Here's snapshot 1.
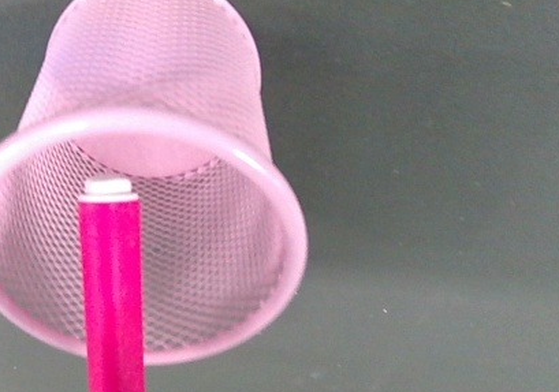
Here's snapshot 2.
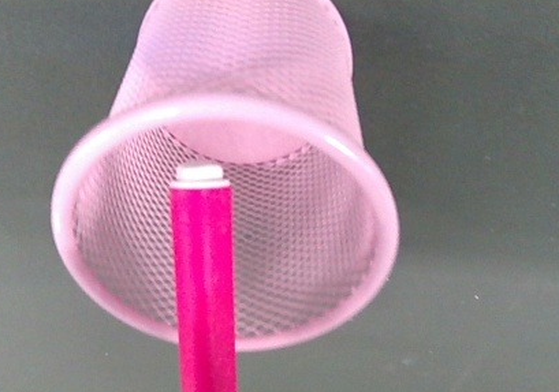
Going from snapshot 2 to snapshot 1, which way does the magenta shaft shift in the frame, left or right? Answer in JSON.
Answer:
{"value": "left"}
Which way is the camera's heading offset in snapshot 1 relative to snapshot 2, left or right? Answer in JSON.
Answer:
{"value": "right"}
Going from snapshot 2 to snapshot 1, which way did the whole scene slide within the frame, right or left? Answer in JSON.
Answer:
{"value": "left"}
